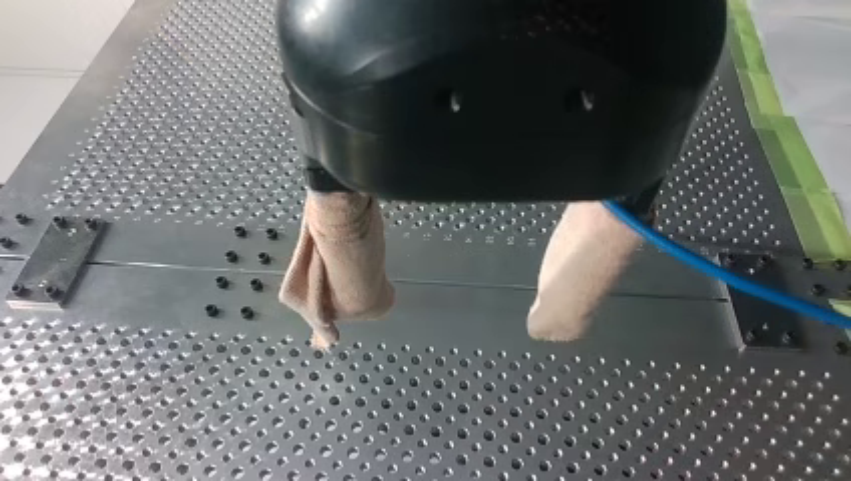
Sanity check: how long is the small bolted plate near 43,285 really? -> 96 mm
